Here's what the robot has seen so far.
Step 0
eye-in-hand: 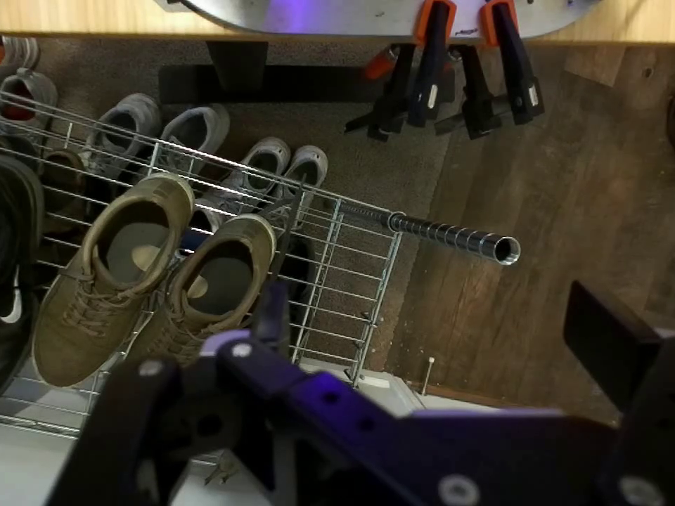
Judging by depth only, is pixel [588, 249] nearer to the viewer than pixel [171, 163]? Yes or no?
No
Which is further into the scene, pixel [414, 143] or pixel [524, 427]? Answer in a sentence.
Of the two, pixel [414, 143] and pixel [524, 427], the farther is pixel [414, 143].
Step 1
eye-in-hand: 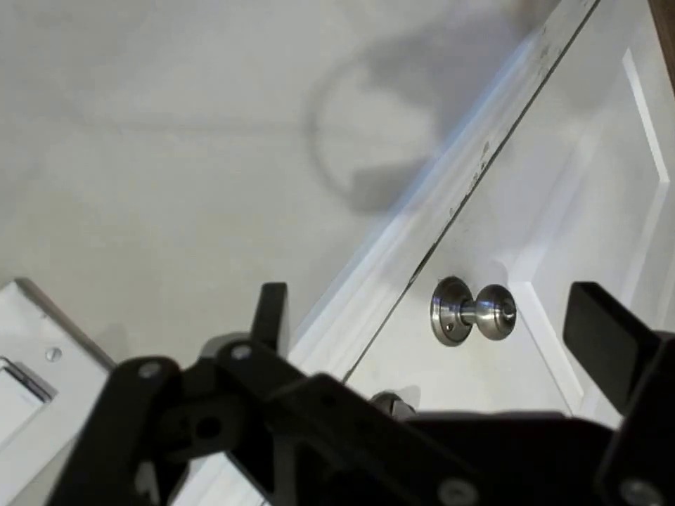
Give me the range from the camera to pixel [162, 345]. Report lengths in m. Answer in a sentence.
The distance from the camera to pixel [162, 345] comes out to 0.31 meters.
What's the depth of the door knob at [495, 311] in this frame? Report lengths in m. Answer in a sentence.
Seen from the camera, the door knob at [495, 311] lies at a depth of 0.48 meters.
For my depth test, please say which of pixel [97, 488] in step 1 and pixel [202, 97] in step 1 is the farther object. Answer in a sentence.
Comparing pixel [97, 488] in step 1 with pixel [202, 97] in step 1, the object at greater depth is pixel [202, 97] in step 1.
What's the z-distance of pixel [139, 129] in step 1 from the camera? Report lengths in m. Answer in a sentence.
The distance from the camera to pixel [139, 129] in step 1 comes out to 0.31 meters.
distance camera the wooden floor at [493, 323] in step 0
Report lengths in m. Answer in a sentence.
Along the camera's viewing axis, the wooden floor at [493, 323] in step 0 is 1.54 meters out.
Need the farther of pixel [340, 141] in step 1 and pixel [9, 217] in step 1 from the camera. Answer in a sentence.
Depth comparison of pixel [340, 141] in step 1 and pixel [9, 217] in step 1: the farther is pixel [340, 141] in step 1.
